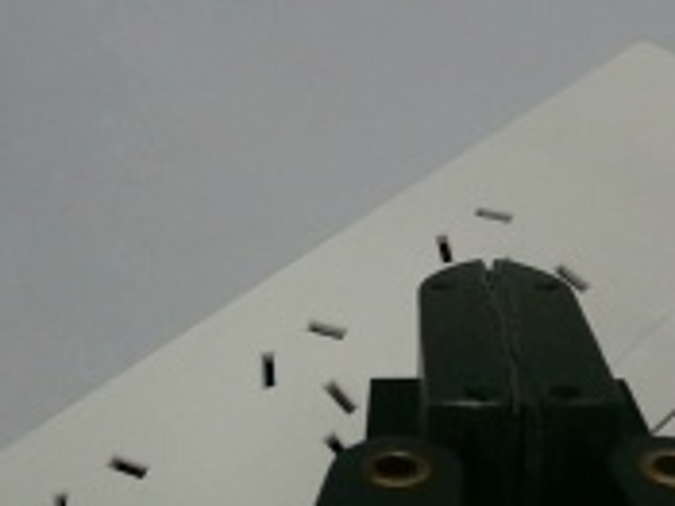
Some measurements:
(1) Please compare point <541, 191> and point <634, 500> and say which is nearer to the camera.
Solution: point <634, 500>
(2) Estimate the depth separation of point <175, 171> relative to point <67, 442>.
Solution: 8.2 centimeters
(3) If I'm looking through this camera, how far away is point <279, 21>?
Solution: 28.1 centimeters
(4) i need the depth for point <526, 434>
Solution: 7.5 centimeters
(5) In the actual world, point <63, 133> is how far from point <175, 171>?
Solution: 4.4 centimeters
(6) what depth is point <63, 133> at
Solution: 25.9 centimeters
